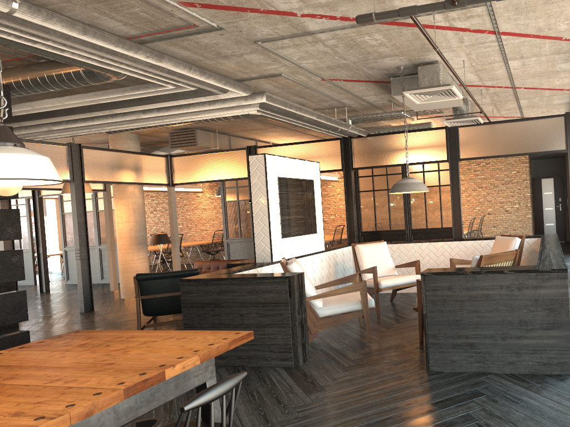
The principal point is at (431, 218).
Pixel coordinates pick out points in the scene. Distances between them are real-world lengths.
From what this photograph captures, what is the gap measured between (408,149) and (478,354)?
200 inches

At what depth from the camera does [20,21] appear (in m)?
3.01

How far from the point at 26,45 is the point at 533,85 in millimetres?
5844

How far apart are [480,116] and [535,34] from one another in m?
4.37

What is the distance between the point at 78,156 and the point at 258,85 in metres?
3.88

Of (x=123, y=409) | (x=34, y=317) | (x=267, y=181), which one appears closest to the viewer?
(x=123, y=409)

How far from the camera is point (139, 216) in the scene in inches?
347

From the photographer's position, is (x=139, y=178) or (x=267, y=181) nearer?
(x=267, y=181)

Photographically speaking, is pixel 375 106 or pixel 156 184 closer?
pixel 375 106

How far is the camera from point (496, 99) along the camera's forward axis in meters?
7.78

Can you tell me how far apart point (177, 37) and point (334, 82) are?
213 cm

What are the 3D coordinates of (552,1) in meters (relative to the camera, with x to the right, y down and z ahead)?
(1.06, -1.91, 4.08)

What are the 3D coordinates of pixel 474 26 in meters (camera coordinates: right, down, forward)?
(0.41, -1.88, 4.53)

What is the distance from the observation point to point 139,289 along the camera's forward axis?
5506 mm

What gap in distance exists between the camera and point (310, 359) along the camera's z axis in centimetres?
435

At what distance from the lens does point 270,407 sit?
3303 mm

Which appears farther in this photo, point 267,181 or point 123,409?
point 267,181

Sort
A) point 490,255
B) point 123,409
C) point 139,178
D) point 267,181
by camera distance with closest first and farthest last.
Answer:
point 123,409 < point 490,255 < point 267,181 < point 139,178

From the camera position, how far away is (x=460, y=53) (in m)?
5.32

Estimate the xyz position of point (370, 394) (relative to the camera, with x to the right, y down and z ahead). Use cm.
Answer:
(-45, 131, 343)

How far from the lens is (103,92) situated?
4818 mm

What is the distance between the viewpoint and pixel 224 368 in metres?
4.25

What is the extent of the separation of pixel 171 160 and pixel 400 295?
573cm
